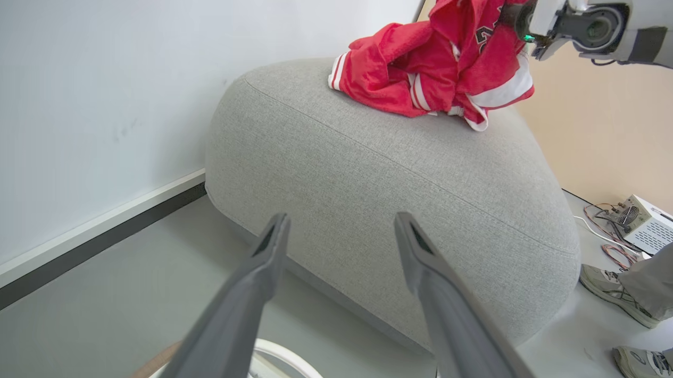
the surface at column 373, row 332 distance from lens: 47.1 centimetres
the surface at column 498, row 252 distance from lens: 28.5 centimetres
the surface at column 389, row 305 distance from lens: 36.0 centimetres
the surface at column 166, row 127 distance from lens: 44.6 centimetres
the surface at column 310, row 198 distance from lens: 34.5 centimetres
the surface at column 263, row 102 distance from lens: 35.5 centimetres
